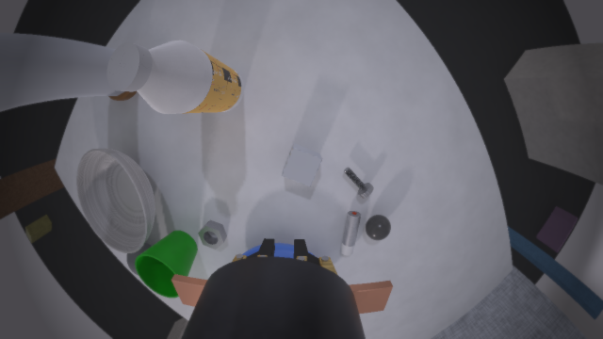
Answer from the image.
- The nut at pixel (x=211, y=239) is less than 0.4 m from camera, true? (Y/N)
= Y
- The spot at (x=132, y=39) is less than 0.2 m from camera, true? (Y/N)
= N
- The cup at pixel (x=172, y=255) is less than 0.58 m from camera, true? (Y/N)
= Y
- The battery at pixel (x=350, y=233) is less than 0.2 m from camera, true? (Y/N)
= N
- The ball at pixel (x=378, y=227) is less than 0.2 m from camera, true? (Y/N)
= N
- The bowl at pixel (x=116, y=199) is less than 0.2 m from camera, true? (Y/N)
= N
